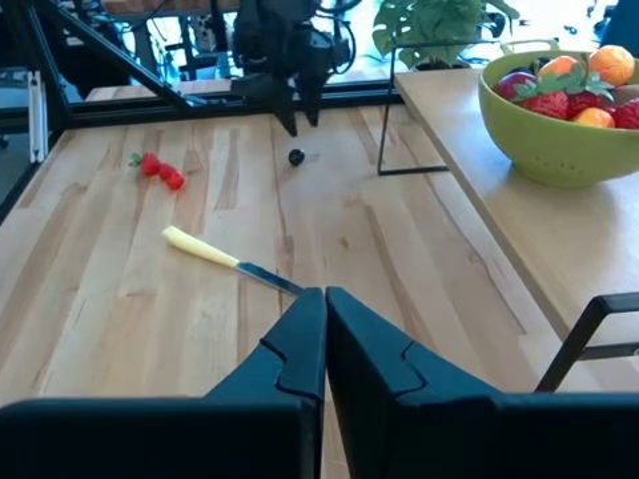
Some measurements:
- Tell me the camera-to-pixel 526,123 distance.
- 30.8 centimetres
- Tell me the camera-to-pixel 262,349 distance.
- 7.2 centimetres
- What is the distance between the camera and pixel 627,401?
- 3.7 centimetres
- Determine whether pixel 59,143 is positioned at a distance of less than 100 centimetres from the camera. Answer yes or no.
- yes
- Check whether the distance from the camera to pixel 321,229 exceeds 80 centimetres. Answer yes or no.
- no
